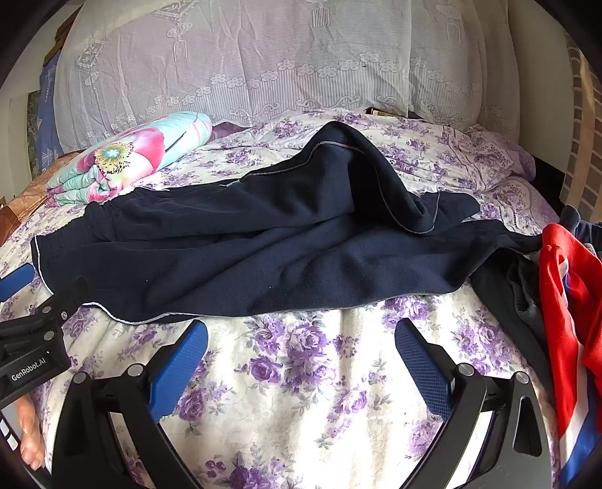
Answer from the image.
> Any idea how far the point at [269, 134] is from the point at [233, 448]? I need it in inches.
Around 24.2in.
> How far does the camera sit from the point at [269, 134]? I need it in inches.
Around 21.1in.
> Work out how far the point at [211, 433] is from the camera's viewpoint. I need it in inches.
Around 3.6in.
